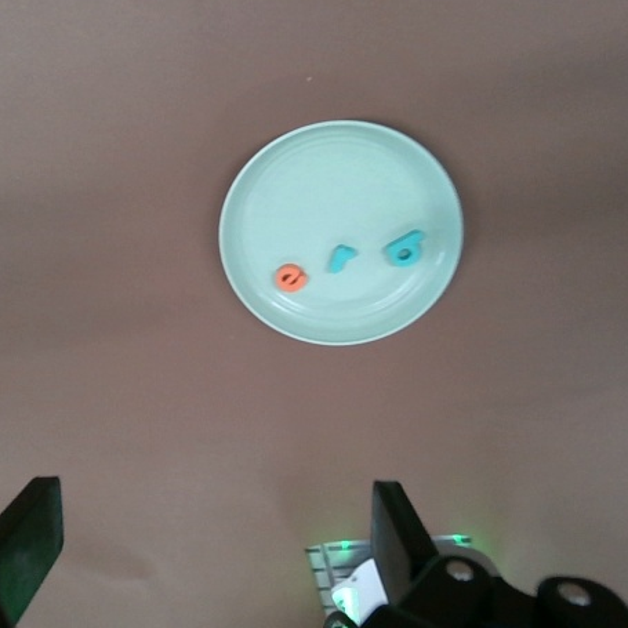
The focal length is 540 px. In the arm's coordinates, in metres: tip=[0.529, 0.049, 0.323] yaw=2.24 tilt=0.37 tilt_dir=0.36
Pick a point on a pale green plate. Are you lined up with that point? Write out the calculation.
Pale green plate: pixel (337, 188)
Where the gripper would land: (284, 198)
Gap right in the picture ≈ 0.043 m
Gap up in the picture ≈ 0.009 m
Picture right, in the arm's axes = (cos(yaw), sin(yaw)) = (cos(2.24), sin(2.24)) = (-0.620, 0.784)
Picture up, in the arm's axes = (-sin(yaw), cos(yaw)) = (-0.784, -0.620)
Move = gap right × picture right + gap up × picture up = 0.043 × (-0.620, 0.784) + 0.009 × (-0.784, -0.620) = (-0.034, 0.028) m
Target = tip + move = (0.529, 0.049) + (-0.034, 0.028) = (0.495, 0.077) m
Length of the move = √((-0.034)² + 0.028²) = 0.044 m
Lined up (within 0.02 m)? 0.044 ≥ 0.02, so no
